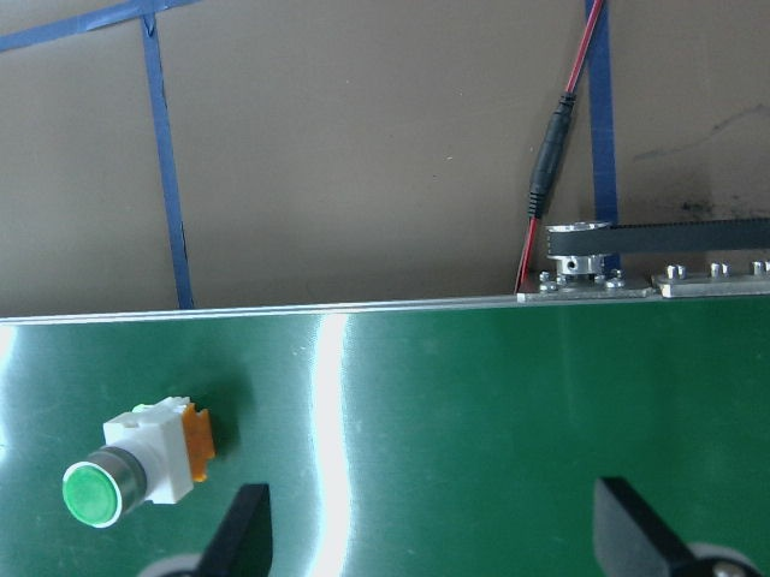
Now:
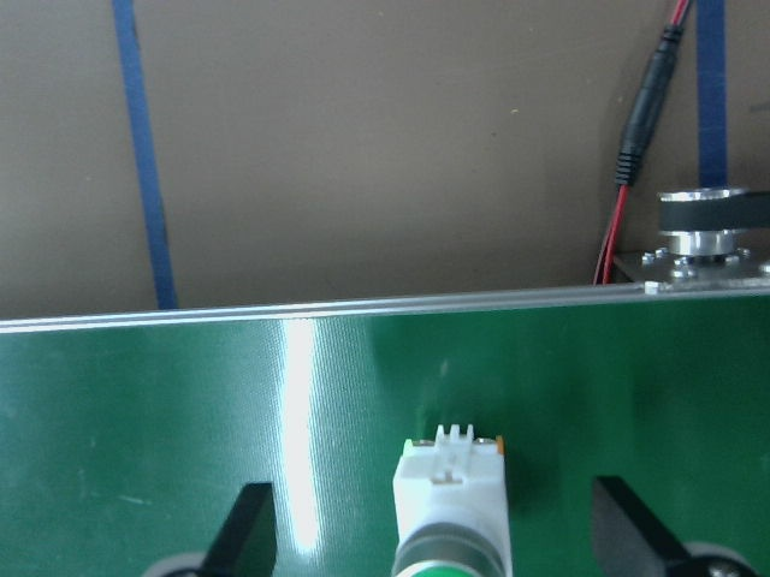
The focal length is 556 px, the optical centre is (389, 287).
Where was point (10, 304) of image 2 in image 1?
[66, 304]
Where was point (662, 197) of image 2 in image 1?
[549, 229]
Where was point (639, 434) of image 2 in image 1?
[514, 408]
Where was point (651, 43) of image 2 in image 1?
[553, 106]
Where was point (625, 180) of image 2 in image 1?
[533, 214]
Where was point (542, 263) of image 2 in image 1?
[473, 278]
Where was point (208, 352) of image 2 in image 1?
[206, 341]
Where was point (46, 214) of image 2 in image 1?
[95, 234]
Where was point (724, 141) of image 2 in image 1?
[614, 182]
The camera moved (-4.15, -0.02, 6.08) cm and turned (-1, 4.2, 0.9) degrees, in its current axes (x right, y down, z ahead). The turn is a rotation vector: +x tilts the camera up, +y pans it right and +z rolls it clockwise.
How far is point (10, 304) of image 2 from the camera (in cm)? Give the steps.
In image 1: (66, 304)
Lens distortion: small
Corrected for the turn = (66, 304) rotated by (1, -4.2, -0.9) degrees = (9, 301)
Shift in y = 301 - 304 = -3 px, too small to triangulate
Estimated depth: about 28.8 cm
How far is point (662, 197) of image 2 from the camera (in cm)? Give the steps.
In image 1: (549, 229)
Lens distortion: small
Corrected for the turn = (549, 229) rotated by (1, -4.2, -0.9) degrees = (505, 218)
Shift in x = 505 - 662 = -157 px
Pixels from centre = 505 - 389 = 116 px
Depth = (focal length * move right - pixels from centre * move ahead) / shift = (556 * (-4.15) - 116 * 6.08) / (-157) = (-2307.4 - 705.28) / (-157) = -3012.68 / (-157) = 19.2 cm
